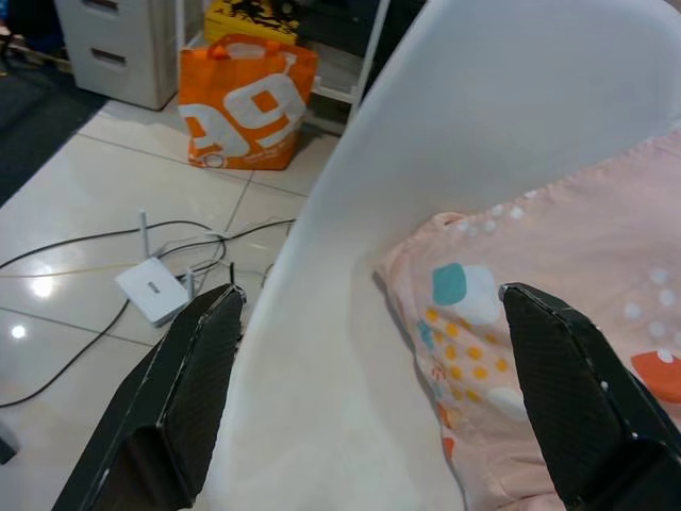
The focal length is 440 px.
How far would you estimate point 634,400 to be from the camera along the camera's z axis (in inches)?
2.77

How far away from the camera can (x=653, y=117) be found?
427 mm

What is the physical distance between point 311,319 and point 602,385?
19.69 inches

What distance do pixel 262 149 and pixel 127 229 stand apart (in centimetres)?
41.3

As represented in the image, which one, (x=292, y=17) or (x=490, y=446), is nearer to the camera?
(x=490, y=446)

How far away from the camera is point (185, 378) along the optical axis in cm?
7.6

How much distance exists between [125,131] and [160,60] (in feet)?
0.75

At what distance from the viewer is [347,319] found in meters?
0.58

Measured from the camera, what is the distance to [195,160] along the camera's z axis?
122.2cm

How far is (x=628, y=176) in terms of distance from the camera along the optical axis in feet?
1.47

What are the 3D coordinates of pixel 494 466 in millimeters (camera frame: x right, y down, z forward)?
(157, 221, 451)

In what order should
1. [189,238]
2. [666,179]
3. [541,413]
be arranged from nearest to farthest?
[541,413]
[666,179]
[189,238]

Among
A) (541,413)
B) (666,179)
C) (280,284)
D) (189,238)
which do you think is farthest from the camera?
(189,238)

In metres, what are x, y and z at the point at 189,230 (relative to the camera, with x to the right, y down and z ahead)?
(-0.391, -0.061, 1.104)

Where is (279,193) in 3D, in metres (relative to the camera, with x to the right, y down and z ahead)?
(-0.184, -0.176, 1.246)

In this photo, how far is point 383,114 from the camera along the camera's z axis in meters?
0.46

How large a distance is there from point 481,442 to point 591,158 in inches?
12.80

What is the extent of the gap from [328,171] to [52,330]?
729mm

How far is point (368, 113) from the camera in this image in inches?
18.58

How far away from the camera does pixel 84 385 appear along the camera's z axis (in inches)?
33.17

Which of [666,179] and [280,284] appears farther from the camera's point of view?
[280,284]

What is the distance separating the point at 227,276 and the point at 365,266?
55.1cm

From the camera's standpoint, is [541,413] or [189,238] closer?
[541,413]
